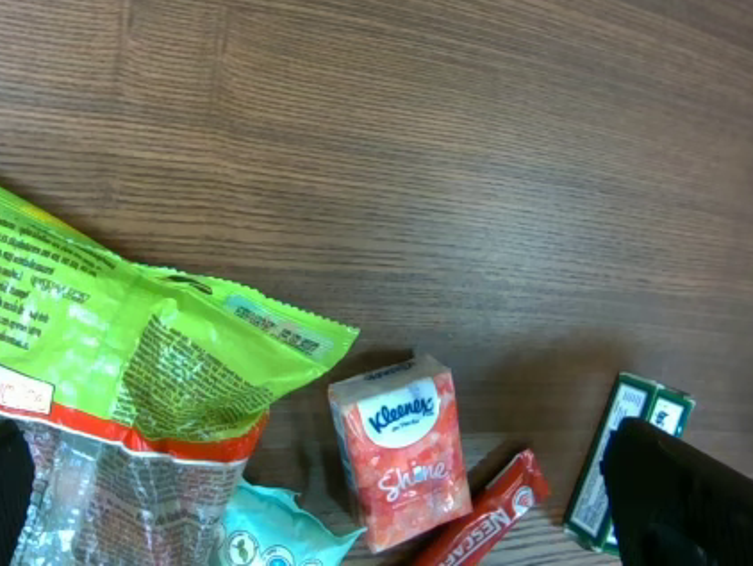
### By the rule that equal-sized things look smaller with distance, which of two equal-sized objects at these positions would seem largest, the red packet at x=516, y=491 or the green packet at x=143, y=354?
the green packet

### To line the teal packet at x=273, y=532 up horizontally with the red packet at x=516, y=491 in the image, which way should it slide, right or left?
right

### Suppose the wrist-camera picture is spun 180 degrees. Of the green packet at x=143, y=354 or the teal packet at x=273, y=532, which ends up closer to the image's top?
the teal packet

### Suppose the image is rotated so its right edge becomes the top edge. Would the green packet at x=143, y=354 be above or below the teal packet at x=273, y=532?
below

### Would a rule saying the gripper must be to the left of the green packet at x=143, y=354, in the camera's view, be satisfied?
no

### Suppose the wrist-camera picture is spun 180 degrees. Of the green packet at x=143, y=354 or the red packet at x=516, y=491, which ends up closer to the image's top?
the red packet

